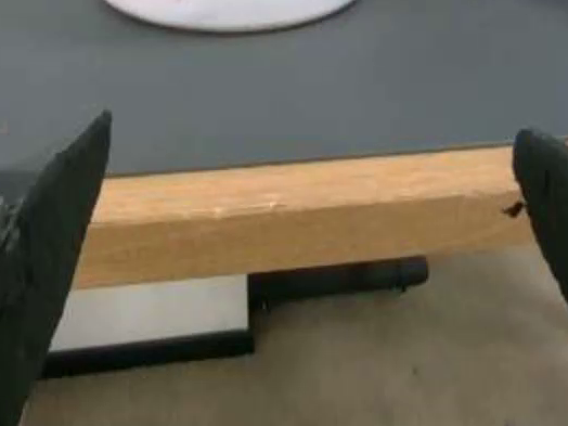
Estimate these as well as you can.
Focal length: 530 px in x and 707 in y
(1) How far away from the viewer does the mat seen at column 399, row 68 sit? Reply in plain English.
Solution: About 285 mm from the camera.
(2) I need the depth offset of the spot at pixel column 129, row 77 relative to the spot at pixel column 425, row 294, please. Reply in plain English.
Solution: That's about -1042 mm.
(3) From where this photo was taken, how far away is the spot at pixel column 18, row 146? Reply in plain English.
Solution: Looks like 224 mm.
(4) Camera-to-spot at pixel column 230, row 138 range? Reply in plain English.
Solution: Approximately 237 mm.
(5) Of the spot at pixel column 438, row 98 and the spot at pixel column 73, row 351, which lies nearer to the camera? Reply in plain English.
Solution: That would be the spot at pixel column 438, row 98.
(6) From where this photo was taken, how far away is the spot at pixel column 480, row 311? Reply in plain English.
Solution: The camera is 1282 mm from the spot at pixel column 480, row 311.
